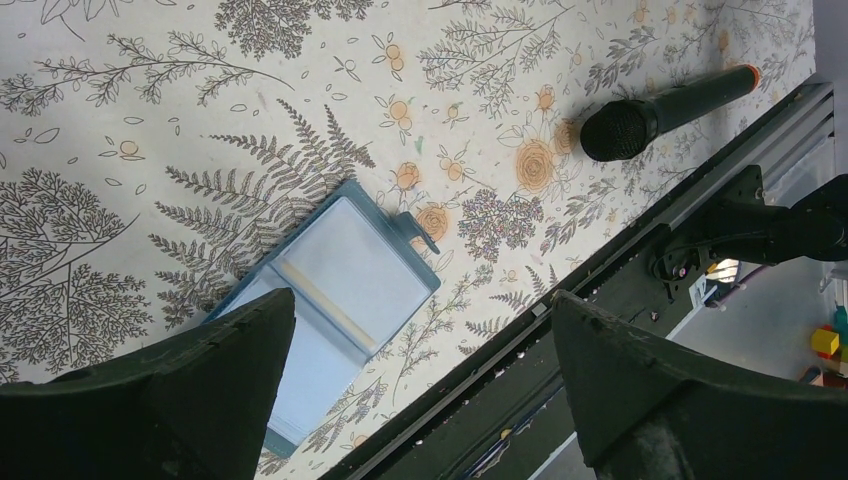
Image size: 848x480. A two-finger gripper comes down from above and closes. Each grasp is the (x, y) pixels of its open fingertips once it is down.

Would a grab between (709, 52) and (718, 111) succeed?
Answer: No

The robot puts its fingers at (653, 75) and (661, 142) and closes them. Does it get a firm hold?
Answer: Yes

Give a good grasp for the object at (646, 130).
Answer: [[660, 72], [663, 141]]

